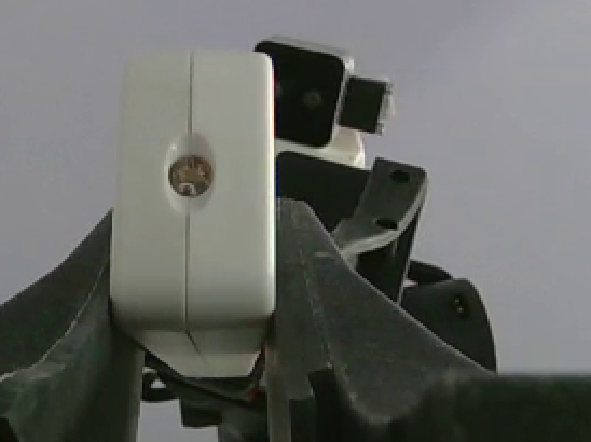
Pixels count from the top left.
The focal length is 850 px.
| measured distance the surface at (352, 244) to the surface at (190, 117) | 6.9 inches. |
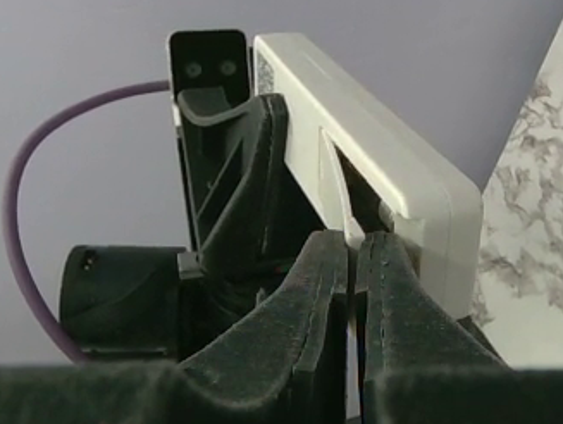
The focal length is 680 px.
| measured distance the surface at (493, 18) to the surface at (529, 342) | 13.2 inches. |
